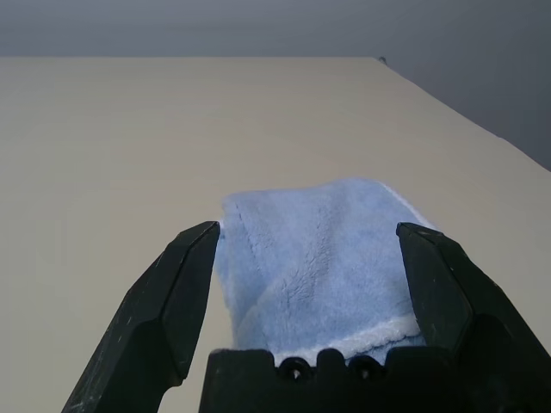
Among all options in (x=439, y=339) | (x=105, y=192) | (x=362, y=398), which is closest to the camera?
(x=362, y=398)

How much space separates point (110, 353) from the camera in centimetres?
6.8

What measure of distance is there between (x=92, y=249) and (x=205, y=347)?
0.402 feet

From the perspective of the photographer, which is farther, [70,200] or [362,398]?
[70,200]

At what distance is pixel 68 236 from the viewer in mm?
256

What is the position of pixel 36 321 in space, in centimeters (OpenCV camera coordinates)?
(-13.4, 6.6, 19.0)

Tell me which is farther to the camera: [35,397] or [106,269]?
[106,269]

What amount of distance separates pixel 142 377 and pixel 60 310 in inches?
6.18

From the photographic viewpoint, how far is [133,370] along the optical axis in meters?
0.071

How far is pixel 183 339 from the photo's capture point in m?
0.089

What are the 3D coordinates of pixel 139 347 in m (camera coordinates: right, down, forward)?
(-0.029, 0.031, 0.074)

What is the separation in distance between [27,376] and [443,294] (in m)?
0.191

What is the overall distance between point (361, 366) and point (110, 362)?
5.0 cm

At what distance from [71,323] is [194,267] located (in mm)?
136

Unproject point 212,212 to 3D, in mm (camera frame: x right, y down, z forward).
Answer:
(-51, 5, 287)

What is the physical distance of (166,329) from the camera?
79 mm

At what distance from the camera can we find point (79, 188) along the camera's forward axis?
318mm

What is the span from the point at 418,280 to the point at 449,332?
23 millimetres

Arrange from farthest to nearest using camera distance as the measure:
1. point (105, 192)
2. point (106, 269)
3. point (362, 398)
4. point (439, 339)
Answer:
1. point (105, 192)
2. point (106, 269)
3. point (439, 339)
4. point (362, 398)

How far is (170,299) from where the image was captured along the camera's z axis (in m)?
0.083

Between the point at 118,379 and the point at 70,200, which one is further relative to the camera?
the point at 70,200

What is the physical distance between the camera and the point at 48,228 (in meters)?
0.263

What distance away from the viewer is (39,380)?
0.162 m
